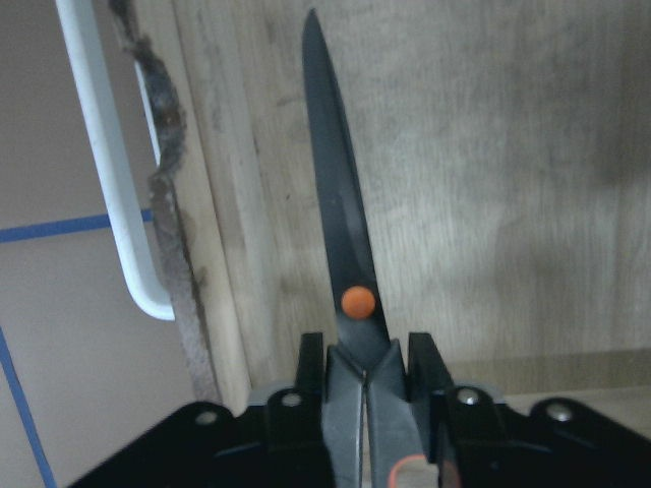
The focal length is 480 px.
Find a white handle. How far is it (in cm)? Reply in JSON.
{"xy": [148, 292], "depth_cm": 20.0}
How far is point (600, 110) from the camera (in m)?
0.20
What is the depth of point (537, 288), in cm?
22.8
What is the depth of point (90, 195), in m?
0.33
